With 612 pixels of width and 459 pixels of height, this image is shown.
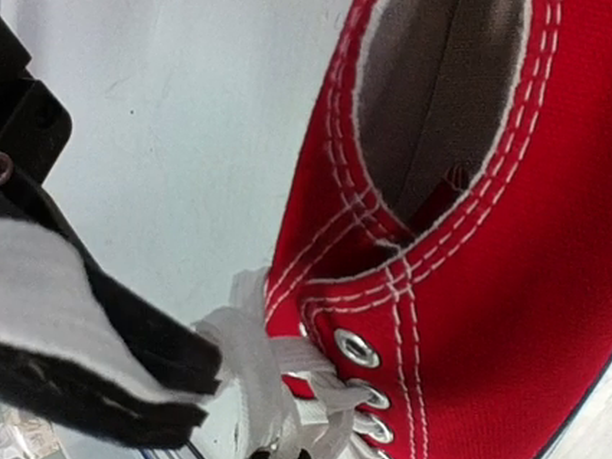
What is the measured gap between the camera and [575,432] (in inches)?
4.58

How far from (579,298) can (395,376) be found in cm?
3.5

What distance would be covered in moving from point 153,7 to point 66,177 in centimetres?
20.7

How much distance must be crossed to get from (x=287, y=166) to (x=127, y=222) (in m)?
0.158

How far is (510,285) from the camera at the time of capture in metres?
0.073

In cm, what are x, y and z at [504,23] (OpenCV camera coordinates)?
(4.5, -4.6, 9.9)

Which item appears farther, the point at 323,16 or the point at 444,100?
the point at 323,16

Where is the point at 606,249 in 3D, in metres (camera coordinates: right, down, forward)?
(0.045, 0.003, 0.065)

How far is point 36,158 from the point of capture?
0.357 feet

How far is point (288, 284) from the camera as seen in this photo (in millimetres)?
97

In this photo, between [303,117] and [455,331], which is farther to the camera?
[303,117]

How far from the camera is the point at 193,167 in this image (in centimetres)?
22.1

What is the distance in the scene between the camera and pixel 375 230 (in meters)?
0.078

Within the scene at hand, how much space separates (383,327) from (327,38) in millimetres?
101

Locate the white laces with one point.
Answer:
(265, 367)

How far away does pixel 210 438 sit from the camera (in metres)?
0.289

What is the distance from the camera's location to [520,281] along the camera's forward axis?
2.85 inches

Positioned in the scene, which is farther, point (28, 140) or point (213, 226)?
point (213, 226)
